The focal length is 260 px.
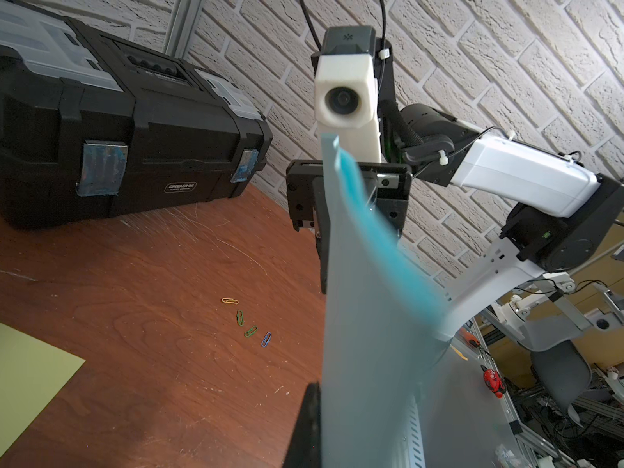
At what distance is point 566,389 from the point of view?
1.23m

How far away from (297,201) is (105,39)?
39.9 cm

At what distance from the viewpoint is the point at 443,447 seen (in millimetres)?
490

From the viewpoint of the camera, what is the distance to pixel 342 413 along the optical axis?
6.5cm

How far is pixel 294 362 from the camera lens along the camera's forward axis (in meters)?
0.43

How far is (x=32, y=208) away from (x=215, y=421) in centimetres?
31.4

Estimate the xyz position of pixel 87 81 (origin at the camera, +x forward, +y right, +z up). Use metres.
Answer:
(0.298, -0.240, 0.154)

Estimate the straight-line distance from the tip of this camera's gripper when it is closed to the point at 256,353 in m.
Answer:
0.34

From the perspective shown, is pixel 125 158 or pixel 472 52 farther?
pixel 472 52

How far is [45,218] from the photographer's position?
13.24 inches

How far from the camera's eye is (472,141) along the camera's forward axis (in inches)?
11.31

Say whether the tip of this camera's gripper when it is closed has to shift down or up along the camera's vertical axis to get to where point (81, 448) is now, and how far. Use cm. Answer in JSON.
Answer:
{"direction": "down", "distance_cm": 13.1}

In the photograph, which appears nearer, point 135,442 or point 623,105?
point 135,442

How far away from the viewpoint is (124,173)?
1.166 ft

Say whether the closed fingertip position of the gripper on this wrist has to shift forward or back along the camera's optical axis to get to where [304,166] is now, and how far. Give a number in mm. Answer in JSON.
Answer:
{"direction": "forward", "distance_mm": 119}

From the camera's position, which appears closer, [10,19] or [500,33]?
[10,19]

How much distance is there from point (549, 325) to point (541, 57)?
4.393 feet

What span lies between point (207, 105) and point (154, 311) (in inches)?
12.07

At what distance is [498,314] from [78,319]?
1448 millimetres

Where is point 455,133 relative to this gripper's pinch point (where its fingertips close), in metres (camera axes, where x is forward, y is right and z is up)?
(0.188, 0.152, 0.155)

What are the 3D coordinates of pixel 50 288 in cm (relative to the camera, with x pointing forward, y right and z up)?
(31.2, -29.8, -5.8)

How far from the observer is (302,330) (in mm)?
482

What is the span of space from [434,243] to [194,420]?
66.8 centimetres

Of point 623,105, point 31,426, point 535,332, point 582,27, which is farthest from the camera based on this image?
point 535,332

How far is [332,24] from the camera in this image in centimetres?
56.8

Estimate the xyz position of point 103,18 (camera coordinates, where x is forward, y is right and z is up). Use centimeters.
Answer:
(49.6, -37.1, 36.0)

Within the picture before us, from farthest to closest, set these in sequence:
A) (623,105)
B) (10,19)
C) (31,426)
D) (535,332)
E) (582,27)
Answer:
1. (535,332)
2. (623,105)
3. (582,27)
4. (10,19)
5. (31,426)
